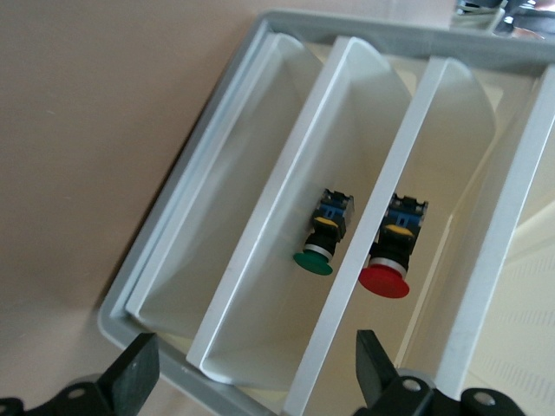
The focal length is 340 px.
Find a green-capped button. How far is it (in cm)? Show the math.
Pixel: (316, 258)
Edges: (295, 253), (331, 271)
Apparent span = √((331 - 295)² + (271 - 253)²) = 40 px
Real span ≈ 3.7 cm
Distance = focal length × real span / apparent span = 340 × 3.7 / 40 = 31.4 cm
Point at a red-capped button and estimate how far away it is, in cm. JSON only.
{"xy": [385, 280], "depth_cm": 24.1}
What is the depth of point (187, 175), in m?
0.254
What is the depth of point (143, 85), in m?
0.214
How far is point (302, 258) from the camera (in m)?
0.305
